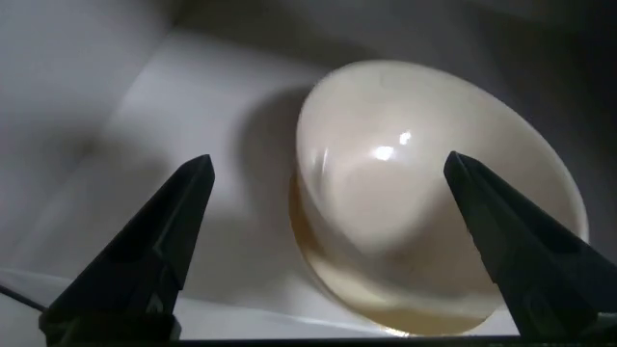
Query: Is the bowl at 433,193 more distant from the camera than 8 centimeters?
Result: yes
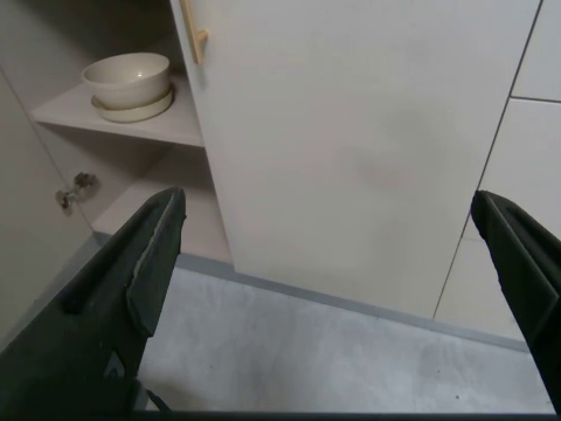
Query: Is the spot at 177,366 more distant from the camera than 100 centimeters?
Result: no
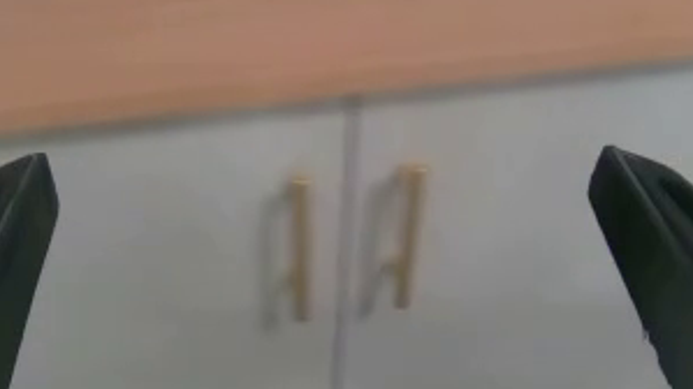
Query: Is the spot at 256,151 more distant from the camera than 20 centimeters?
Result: yes
